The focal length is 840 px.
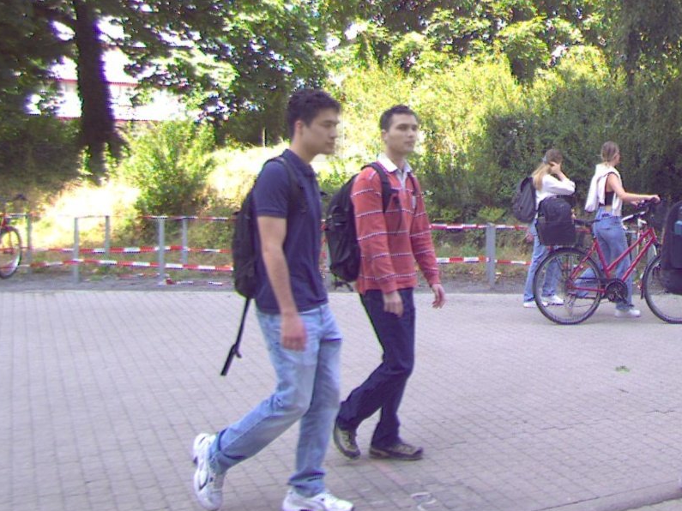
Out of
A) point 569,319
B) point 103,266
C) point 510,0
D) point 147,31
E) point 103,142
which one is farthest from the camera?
point 510,0

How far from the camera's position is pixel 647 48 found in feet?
34.7

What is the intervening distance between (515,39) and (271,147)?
18091mm

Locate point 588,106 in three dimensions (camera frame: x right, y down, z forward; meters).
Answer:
(4.52, -2.61, 14.87)

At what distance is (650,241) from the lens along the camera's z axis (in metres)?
3.79

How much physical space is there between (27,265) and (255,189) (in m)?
9.09

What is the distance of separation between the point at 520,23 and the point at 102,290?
13.5 m

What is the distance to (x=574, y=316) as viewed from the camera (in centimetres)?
795

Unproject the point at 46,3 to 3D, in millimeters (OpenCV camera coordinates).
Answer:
(-5423, -4624, 17206)

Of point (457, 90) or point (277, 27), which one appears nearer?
point (457, 90)

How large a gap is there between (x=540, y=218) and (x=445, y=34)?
56.6 feet

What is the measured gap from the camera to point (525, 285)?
29.6 ft

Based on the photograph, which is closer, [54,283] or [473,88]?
[54,283]

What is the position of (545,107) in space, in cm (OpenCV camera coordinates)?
(382, -266, 1539)

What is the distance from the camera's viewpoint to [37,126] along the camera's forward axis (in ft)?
66.2

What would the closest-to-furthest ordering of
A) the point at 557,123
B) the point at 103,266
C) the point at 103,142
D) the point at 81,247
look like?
the point at 103,266 → the point at 81,247 → the point at 557,123 → the point at 103,142

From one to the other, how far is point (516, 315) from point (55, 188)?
9.43 metres

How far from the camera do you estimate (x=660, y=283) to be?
3767 millimetres

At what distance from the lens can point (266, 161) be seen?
3.67 metres

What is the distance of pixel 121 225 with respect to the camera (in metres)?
13.9

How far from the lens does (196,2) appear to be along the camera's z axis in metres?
17.4

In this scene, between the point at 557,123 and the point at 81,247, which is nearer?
the point at 81,247

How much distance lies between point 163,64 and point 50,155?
329cm
